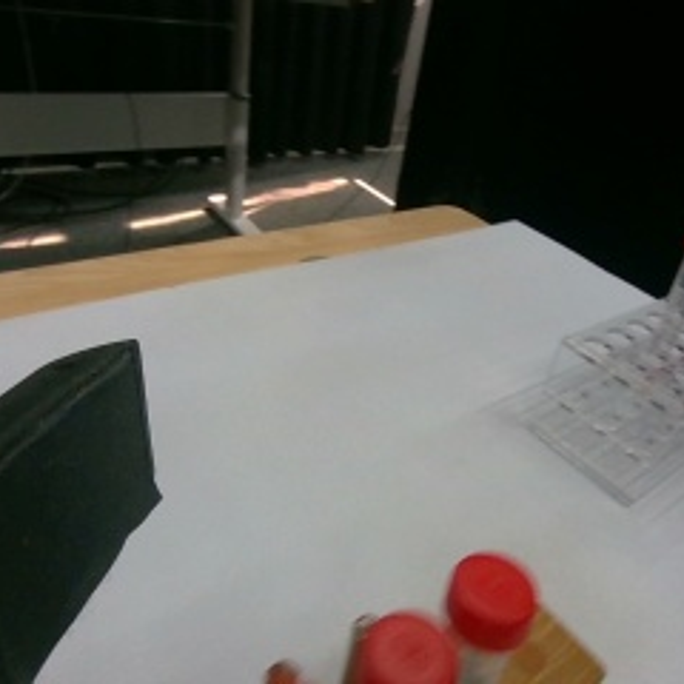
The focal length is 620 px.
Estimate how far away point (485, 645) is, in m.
0.138
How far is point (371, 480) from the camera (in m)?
0.341
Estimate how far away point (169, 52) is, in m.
1.955
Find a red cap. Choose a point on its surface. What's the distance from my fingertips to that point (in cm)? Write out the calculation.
Where the fingertips would meet: pixel (447, 379), depth ≈ 11.2 cm
Red cap: pixel (494, 591), depth ≈ 14.2 cm
Forward = object depth − fingertip depth = 14.2 − 11.2 = 3.0 cm
Right of the fingertips ≈ 1.4 cm
Down from the fingertips ≈ 5.1 cm
Total distance = √(forward² + right² + down²) = √(3.0² + 1.4² + 5.1²) = 6.1 cm
